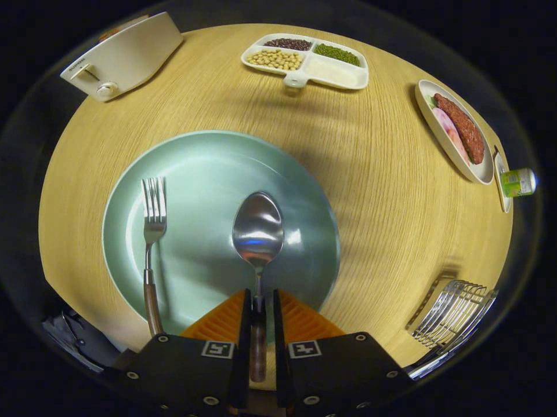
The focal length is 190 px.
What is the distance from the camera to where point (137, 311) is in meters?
0.117

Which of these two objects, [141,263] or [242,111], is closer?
[141,263]

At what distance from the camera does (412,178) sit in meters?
0.164

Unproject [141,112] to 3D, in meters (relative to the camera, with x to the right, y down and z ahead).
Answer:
(-0.172, -0.148, 0.166)

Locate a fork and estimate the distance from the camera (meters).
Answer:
(153, 231), 0.142 meters

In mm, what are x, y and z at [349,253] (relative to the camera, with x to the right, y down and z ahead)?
(64, 46, 158)

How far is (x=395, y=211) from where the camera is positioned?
6.34 inches

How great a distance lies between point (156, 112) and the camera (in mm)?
166

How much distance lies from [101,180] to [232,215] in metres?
0.186

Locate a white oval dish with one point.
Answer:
[455, 130]

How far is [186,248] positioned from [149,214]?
1.99 inches

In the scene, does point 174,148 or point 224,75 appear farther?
point 224,75

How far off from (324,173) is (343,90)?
0.129 m

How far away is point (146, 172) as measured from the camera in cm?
13.9

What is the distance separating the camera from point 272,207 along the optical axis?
0.144 meters

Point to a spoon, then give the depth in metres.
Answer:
[258, 229], 0.141 metres

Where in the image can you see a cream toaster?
[122, 58]

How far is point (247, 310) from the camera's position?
0.347ft

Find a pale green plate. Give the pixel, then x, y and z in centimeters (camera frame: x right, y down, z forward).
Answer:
(212, 168), at (-5.5, -3.9, 15.0)

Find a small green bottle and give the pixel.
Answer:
(518, 182)

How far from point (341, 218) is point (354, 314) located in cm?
11.4

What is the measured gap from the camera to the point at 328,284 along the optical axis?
0.131 metres

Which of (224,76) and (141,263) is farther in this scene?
(224,76)
